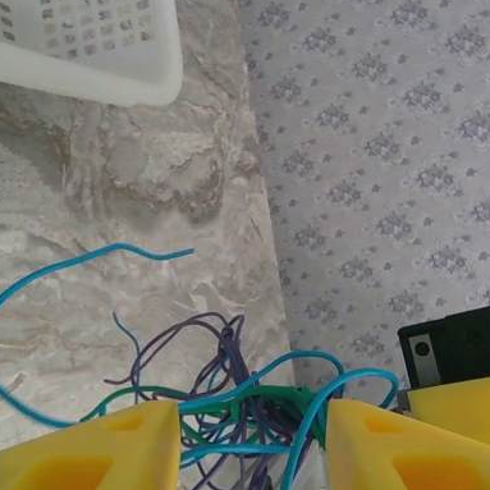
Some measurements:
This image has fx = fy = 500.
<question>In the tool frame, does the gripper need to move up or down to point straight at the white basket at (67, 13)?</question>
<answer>Up.</answer>
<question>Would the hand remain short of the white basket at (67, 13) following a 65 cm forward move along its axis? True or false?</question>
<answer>False.</answer>
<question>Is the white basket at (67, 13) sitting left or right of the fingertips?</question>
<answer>Left.</answer>
